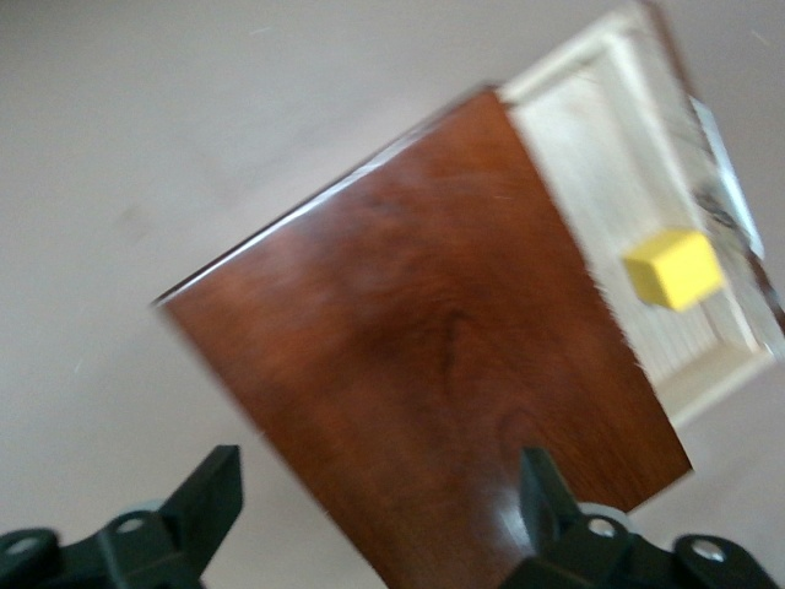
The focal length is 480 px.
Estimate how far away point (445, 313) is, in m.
0.324
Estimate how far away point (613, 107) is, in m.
0.391
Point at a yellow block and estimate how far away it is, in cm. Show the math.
Pixel: (673, 269)
Endpoints: (656, 234), (692, 305)
Span in the image = √((692 − 656)² + (305 − 234)²) = 80 px
Real span ≈ 6.9 cm
Depth = focal length × real span / span in the image = 480 × 6.9 / 80 = 41.4 cm
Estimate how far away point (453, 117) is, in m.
0.297
